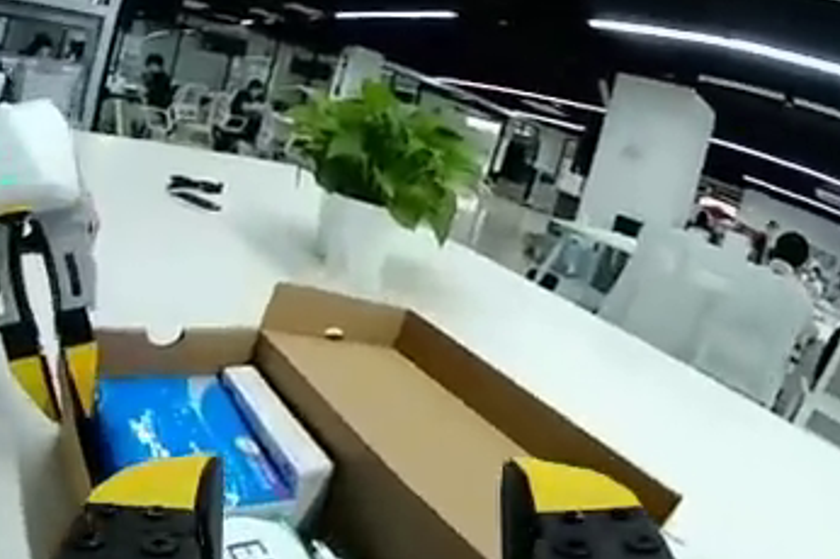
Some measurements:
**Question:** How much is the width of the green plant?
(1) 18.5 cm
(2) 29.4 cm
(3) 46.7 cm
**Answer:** 1

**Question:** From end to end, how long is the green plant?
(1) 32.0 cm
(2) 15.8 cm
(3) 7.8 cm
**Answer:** 1

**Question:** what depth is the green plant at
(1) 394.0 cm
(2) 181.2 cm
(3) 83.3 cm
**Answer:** 3

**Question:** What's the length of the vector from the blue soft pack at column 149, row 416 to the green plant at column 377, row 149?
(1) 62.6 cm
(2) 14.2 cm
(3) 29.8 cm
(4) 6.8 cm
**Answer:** 1

